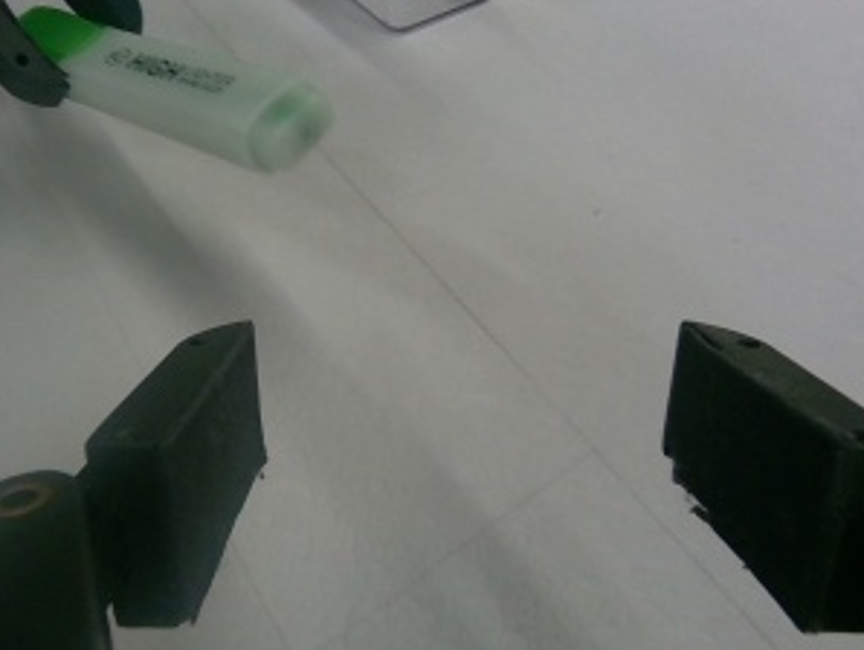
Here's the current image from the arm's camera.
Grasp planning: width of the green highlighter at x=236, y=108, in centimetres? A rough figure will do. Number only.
2
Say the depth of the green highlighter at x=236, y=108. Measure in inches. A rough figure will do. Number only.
6
